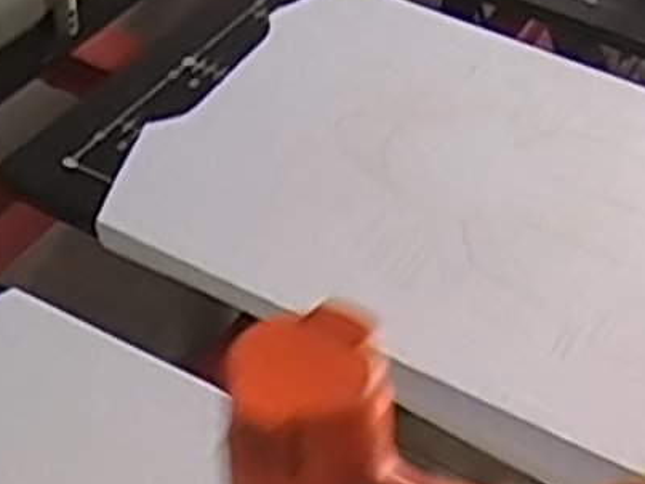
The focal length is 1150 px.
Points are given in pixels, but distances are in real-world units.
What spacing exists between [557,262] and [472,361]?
0.438 ft

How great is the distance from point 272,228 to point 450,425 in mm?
188

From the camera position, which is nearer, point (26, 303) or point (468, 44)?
point (26, 303)

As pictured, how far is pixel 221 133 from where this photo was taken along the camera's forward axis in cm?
87.0

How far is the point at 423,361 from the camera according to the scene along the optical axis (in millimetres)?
742

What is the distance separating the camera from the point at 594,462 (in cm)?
70.5

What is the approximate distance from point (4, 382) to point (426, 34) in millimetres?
506

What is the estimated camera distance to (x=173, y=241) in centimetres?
80.5

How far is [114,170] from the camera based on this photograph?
0.856 meters

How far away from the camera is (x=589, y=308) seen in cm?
80.7

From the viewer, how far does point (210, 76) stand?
0.955m

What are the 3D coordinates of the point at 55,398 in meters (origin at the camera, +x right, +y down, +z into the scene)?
(-0.164, 0.096, 0.708)

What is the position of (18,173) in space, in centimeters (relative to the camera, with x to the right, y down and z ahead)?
(-21.9, -4.9, 82.9)

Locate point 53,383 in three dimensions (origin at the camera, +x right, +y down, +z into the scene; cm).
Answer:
(-16.6, 8.7, 71.2)

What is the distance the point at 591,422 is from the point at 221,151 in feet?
1.092

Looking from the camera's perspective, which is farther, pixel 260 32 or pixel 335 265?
pixel 260 32

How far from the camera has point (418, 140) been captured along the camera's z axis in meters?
0.916

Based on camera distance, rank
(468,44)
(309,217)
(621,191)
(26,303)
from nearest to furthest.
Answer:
(26,303), (309,217), (621,191), (468,44)

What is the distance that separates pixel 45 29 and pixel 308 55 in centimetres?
21.5

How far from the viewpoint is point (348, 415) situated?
41.9cm

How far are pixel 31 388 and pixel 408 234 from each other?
11.44 inches

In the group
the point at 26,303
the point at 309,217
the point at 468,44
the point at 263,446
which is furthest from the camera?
the point at 468,44

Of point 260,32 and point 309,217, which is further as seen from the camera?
point 260,32
